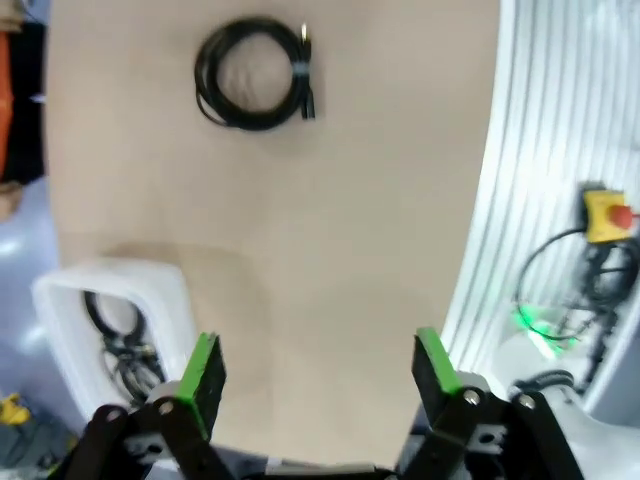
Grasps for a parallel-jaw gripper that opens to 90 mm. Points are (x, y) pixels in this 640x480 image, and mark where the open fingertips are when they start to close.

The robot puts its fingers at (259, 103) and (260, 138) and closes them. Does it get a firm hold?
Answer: Yes

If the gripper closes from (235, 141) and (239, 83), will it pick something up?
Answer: Yes

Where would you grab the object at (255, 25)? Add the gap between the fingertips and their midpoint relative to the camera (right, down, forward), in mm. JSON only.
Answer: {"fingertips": [[236, 135], [247, 98]], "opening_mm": 43, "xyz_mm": [-84, -143, 376]}

